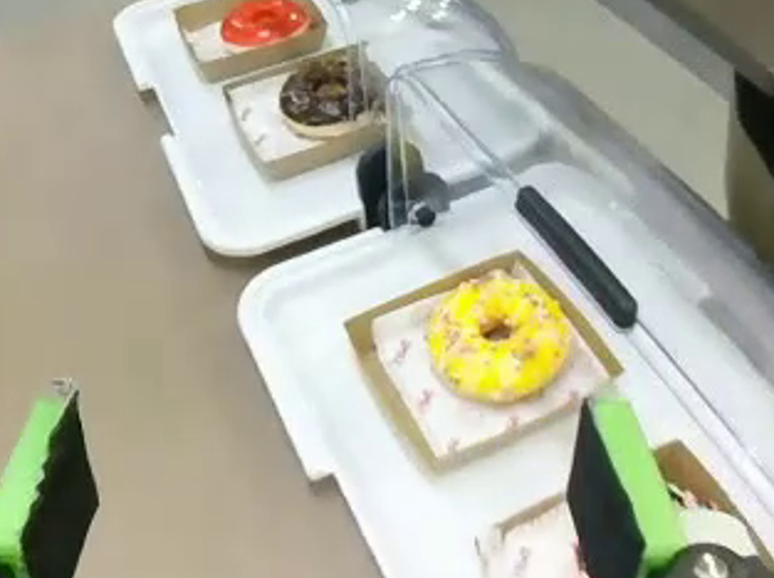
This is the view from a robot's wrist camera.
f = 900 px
The box at [604, 369] is approximately 15 cm in width.
In this image, the depth of the box at [604, 369] is roughly 55 cm.
